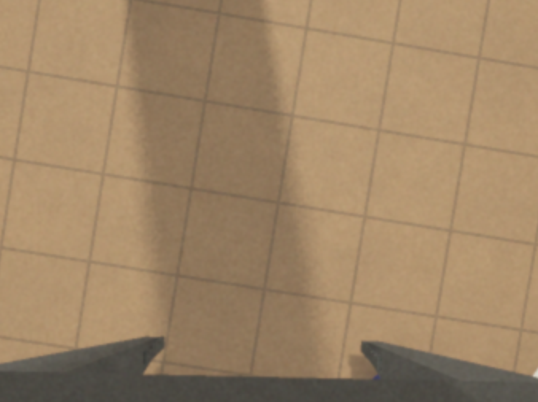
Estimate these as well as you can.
Operator: Advance the TCP 5 centimetres along its approach direction: would it remain short of the spot at pixel 365,45?
Robot: No
Operator: Advance the TCP 6.7 centimetres along its approach direction: would it remain short of the spot at pixel 475,143?
Robot: No
Operator: Advance the TCP 1.8 centimetres along its approach direction: would it remain short of the spot at pixel 400,54?
Robot: Yes
